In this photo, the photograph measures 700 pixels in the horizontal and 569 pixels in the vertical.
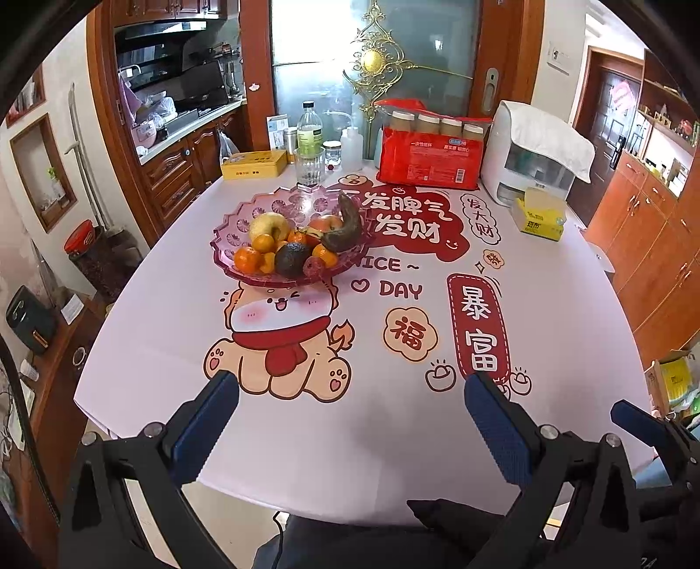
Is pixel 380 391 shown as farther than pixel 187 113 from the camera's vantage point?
No

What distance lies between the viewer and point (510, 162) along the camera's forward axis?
20.94 inches

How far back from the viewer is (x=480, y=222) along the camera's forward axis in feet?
1.892

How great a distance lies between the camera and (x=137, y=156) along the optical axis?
0.863 m

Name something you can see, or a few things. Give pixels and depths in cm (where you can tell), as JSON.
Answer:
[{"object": "drinking glass", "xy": [309, 166]}, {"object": "browned banana", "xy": [345, 223], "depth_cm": 42.9}, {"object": "dark avocado", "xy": [290, 258], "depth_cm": 38.9}, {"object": "yellow apple", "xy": [269, 225], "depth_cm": 43.2}, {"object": "table", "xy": [174, 315], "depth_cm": 39.1}, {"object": "pink glass fruit bowl", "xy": [236, 228]}]

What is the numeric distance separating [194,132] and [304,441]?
1887mm

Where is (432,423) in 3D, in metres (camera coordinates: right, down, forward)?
(0.105, 0.158, 0.299)

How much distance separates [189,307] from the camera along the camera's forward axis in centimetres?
40.3

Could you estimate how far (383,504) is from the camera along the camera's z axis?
0.777 feet

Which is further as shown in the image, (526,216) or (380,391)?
(526,216)

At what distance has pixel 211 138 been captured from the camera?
59.07 inches

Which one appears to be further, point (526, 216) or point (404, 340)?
point (526, 216)

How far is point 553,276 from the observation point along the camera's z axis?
0.472 meters

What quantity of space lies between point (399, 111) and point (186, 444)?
0.703 meters

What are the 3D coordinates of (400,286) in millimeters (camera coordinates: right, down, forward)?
(86, -16, 440)

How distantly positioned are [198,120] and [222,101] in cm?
43.0

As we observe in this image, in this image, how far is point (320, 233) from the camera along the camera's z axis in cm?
37.8

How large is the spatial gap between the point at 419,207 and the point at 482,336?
13.89 inches
